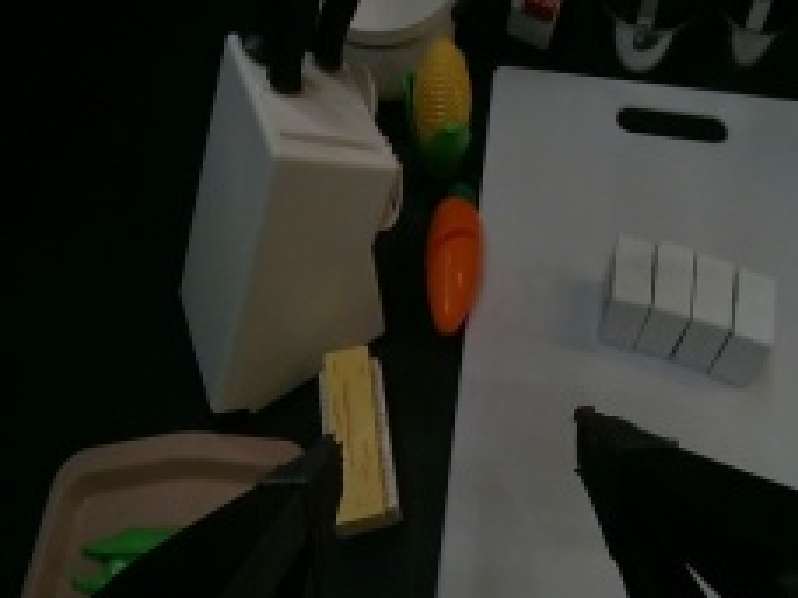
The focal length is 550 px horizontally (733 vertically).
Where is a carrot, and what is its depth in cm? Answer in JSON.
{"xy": [456, 253], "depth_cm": 32.8}
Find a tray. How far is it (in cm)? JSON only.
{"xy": [89, 505], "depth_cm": 29.8}
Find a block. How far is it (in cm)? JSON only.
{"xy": [281, 208], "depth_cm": 24.1}
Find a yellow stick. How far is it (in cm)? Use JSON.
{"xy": [358, 435], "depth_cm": 28.2}
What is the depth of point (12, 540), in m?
0.30
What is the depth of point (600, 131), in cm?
40.1
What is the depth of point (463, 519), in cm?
29.6
